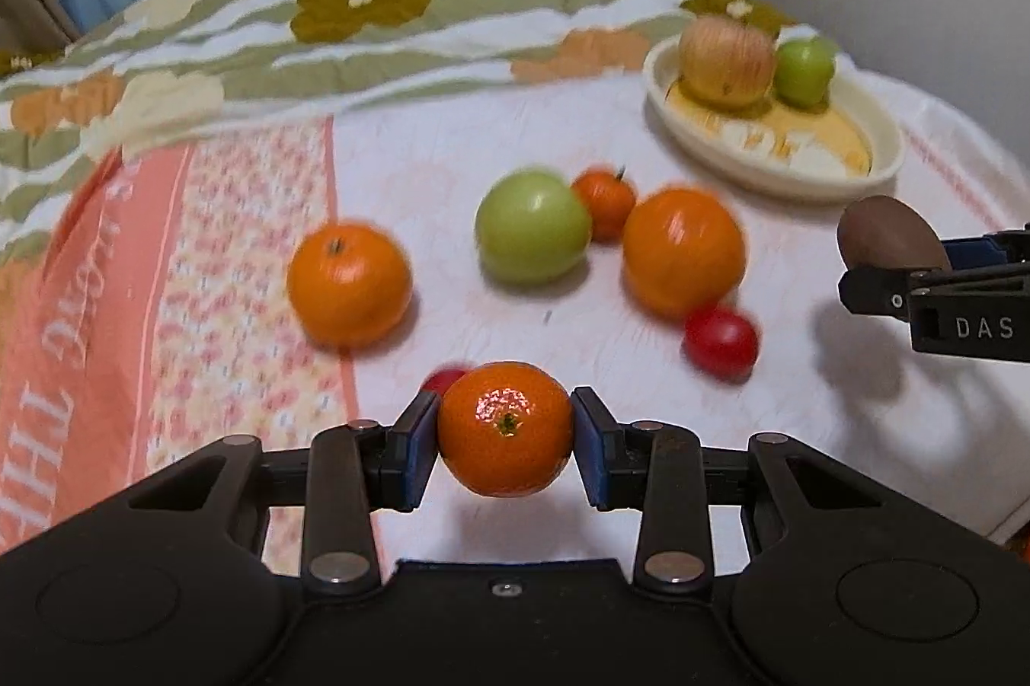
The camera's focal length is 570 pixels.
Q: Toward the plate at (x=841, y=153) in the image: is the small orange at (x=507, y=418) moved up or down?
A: up
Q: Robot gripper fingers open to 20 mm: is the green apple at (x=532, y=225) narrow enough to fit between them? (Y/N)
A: N
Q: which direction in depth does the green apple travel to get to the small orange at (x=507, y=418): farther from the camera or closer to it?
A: closer
